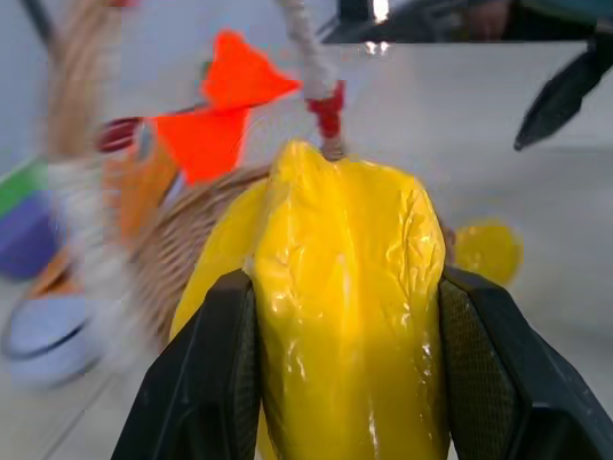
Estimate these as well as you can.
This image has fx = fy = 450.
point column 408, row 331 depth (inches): 3.1
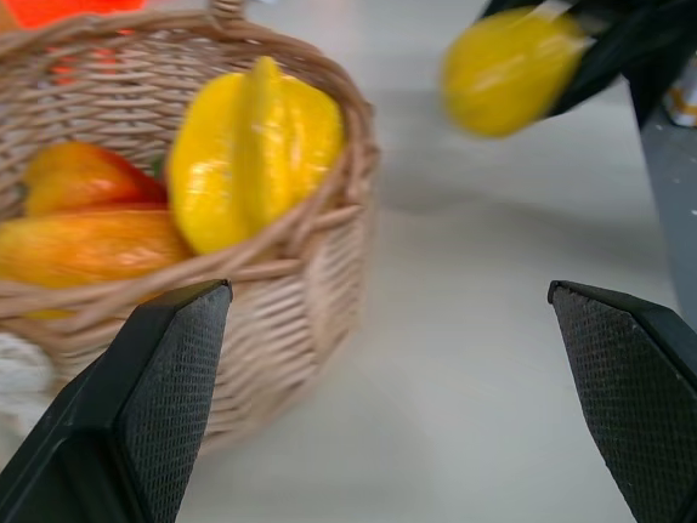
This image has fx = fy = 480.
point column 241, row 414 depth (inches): 7.3
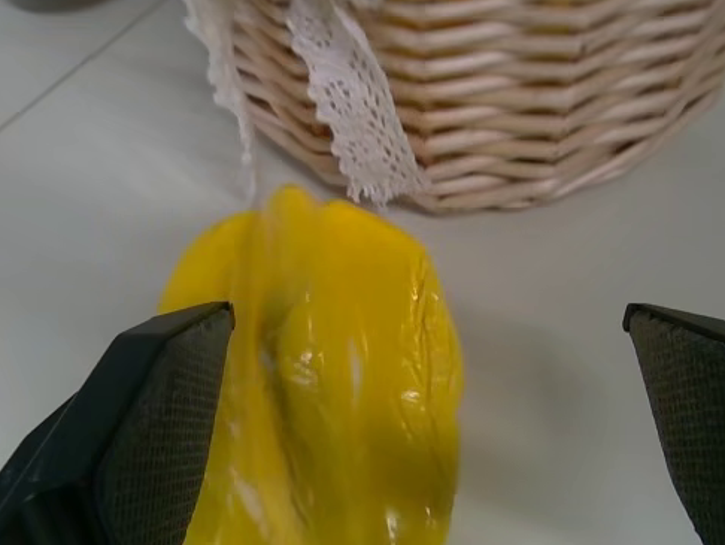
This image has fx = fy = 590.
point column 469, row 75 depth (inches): 5.5
